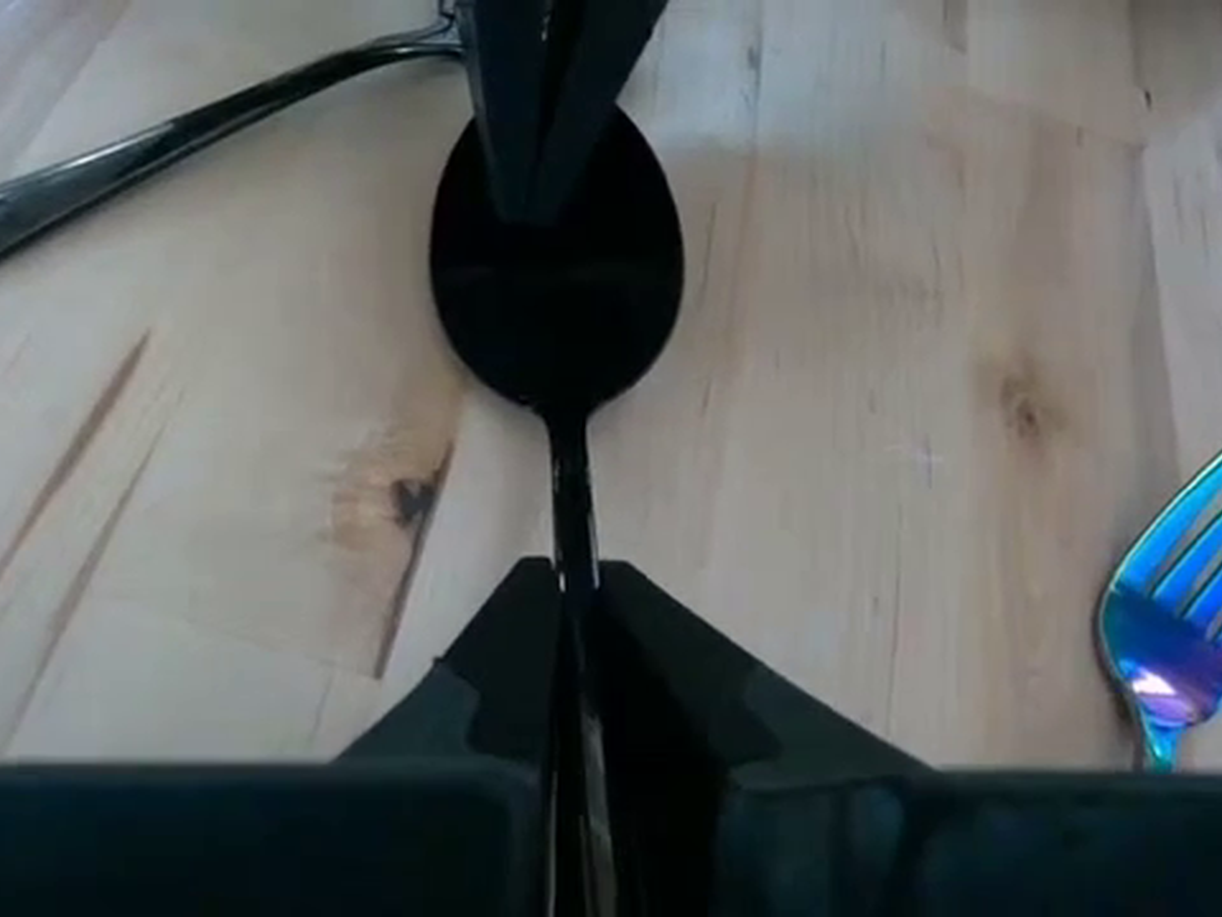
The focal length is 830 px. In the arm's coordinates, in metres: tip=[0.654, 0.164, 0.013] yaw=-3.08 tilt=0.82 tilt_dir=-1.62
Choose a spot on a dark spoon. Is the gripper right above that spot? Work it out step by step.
Dark spoon: at (558, 294)
Spot straight below the gripper: (558, 623)
Error right in the image ≈ 0.000 m
Error up in the image ≈ 0.053 m
Image right, in the arm's axes = (cos(yaw), sin(yaw)) = (cos(-3.08), sin(-3.08)) = (-0.998, -0.062)
Image up, in the arm's axes = (-sin(yaw), cos(yaw)) = (0.062, -0.998)
Move = error right × image right + error up × image up = 0.000 × (-0.998, -0.062) + 0.053 × (0.062, -0.998) = (0.003, -0.053) m
New position = tip + move = (0.654, 0.164) + (0.003, -0.053) = (0.657, 0.111) m
Length of the move = √(0.003² + (-0.053)²) = 0.053 m
Lined up (within 0.02 m)? 0.053 ≥ 0.02, so no
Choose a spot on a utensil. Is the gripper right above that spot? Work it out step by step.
Utensil: at (1179, 635)
Spot straight below the gripper: (558, 623)
Error right in the image ≈ 0.106 m
Error up in the image ≈ 0.001 m
Image right, in the arm's axes = (cos(yaw), sin(yaw)) = (cos(-3.08), sin(-3.08)) = (-0.998, -0.062)
Image up, in the arm's axes = (-sin(yaw), cos(yaw)) = (0.062, -0.998)
Move = error right × image right + error up × image up = 0.106 × (-0.998, -0.062) + 0.001 × (0.062, -0.998) = (-0.106, -0.008) m
New position = tip + move = (0.654, 0.164) + (-0.106, -0.008) = (0.548, 0.156) m
Length of the move = √((-0.106)² + (-0.008)²) = 0.106 m
Lined up (within 0.02 m)? 0.106 ≥ 0.02, so no
